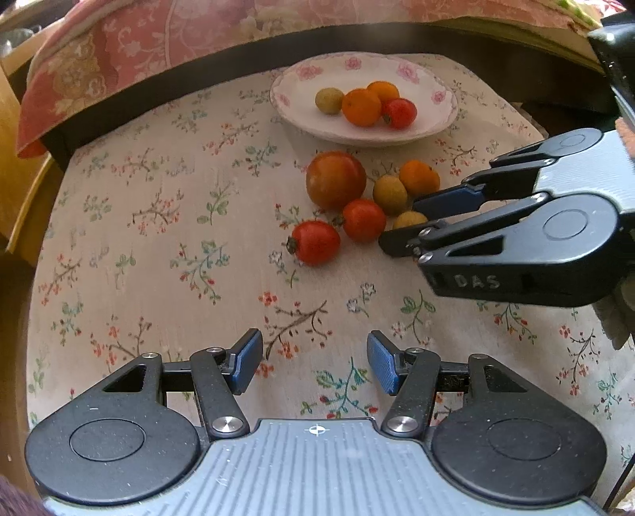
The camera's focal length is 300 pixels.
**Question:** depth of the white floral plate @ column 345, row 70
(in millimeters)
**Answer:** 294mm.

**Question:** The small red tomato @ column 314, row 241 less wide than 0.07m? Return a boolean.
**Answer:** True

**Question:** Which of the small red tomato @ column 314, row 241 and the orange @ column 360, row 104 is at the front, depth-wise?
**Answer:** The small red tomato.

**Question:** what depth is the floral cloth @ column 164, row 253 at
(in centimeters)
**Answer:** 20.7cm.

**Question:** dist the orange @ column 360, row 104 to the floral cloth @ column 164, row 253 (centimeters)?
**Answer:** 20.7cm.

